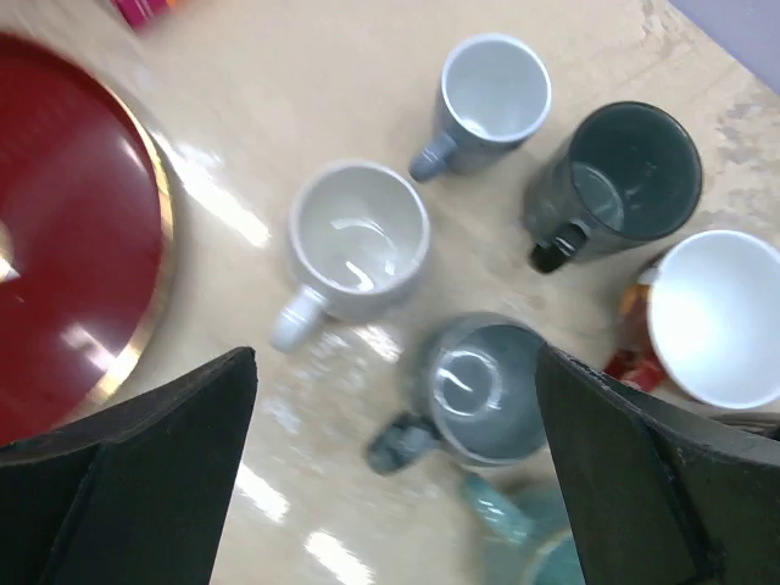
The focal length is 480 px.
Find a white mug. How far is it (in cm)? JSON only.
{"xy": [358, 230], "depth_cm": 35.3}
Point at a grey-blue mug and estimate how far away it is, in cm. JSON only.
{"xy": [469, 383], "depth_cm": 34.5}
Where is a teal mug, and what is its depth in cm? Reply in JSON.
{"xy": [529, 549], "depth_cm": 26.5}
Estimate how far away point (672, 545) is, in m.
0.07
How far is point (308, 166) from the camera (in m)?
0.36
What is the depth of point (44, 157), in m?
0.33
